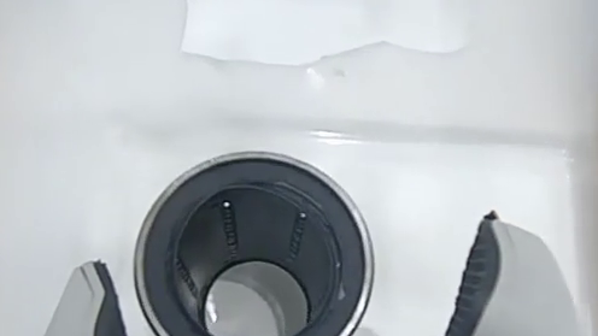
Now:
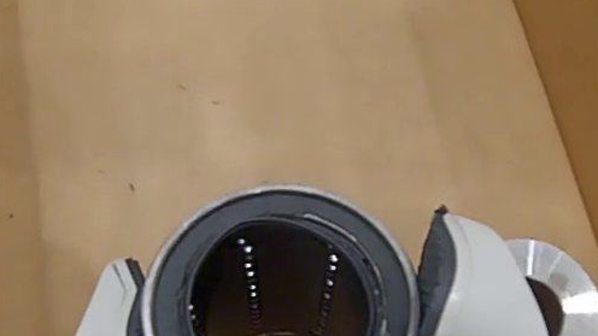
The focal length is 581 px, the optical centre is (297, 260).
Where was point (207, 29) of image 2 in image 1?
out of view
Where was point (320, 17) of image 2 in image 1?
out of view
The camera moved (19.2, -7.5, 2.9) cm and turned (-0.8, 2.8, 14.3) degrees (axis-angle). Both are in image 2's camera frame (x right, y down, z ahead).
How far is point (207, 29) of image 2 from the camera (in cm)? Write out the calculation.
Same point in image 1: out of view, so can't triangulate
Depth by eye ≈ 21.0 cm
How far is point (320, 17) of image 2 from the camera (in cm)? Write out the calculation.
Same point in image 1: out of view, so can't triangulate
Depth by eye ≈ 21.3 cm
